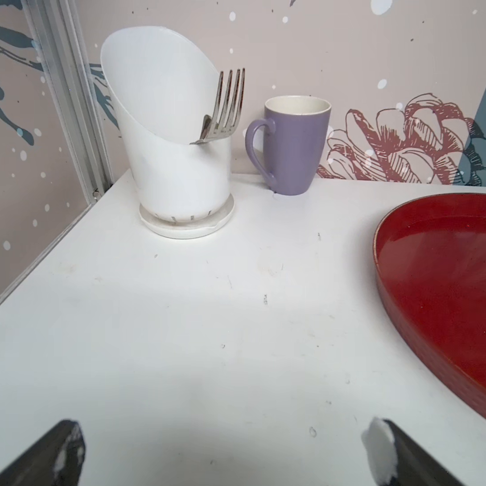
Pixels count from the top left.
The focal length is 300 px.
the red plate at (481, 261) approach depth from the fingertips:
8.2 inches
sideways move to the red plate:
10.1 inches right
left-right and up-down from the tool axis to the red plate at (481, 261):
10.1 inches right; 1.9 inches down
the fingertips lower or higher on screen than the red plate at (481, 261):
lower
